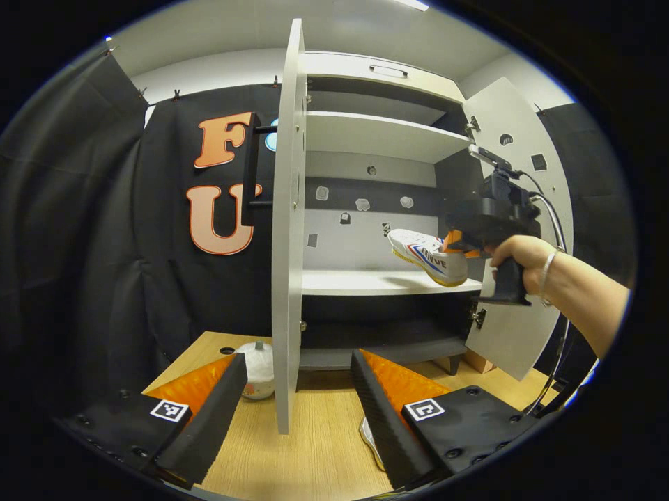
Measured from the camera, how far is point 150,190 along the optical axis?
0.631 meters

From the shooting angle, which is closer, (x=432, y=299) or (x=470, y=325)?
(x=470, y=325)

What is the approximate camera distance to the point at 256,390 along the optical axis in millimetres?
364

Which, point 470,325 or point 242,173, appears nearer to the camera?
point 470,325

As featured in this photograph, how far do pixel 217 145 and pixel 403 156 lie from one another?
718 mm

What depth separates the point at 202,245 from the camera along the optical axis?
726mm

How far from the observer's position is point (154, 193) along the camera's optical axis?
647mm

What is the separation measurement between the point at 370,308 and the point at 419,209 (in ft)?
1.341

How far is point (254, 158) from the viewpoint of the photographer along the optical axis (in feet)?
0.686

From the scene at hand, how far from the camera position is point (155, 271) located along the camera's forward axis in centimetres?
65.6

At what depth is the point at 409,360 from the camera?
44.5 cm

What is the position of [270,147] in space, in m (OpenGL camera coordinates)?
(-0.216, 0.428, -0.702)

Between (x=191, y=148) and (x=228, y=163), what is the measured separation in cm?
21.9

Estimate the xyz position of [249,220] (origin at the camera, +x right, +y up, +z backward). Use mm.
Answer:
(-82, 34, -203)

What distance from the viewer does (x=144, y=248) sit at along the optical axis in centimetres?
61.9

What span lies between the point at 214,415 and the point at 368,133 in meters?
0.660

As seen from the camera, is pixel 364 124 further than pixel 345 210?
No
